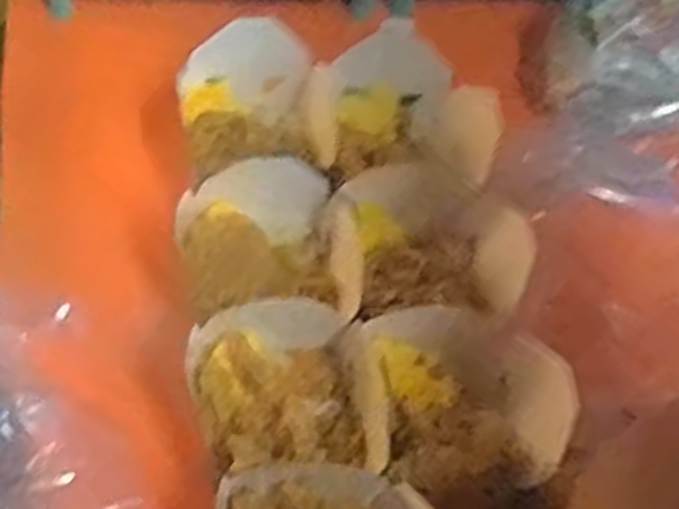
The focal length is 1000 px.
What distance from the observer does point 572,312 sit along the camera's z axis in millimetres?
833

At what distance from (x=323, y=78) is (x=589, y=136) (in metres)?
0.219

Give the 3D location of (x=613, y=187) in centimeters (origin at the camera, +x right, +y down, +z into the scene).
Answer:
(21.7, -5.8, 87.9)

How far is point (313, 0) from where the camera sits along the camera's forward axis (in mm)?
898

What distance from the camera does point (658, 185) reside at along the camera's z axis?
872mm

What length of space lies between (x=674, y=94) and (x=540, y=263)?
6.48 inches

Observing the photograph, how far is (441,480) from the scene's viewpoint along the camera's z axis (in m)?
0.655

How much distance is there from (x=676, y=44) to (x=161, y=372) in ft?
1.530

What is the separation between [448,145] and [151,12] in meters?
0.278

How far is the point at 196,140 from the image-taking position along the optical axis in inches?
29.09

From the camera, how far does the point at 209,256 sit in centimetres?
69.5

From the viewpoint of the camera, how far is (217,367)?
652 mm

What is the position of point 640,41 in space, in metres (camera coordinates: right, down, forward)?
(0.228, -0.168, 0.830)

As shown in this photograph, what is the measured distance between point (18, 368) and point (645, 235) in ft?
1.659

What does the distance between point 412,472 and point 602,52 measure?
1.274 feet

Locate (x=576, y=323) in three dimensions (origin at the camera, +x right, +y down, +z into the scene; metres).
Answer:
(0.174, 0.050, 0.825)

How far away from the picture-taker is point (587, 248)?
0.861m

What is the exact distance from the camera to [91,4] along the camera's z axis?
838 millimetres
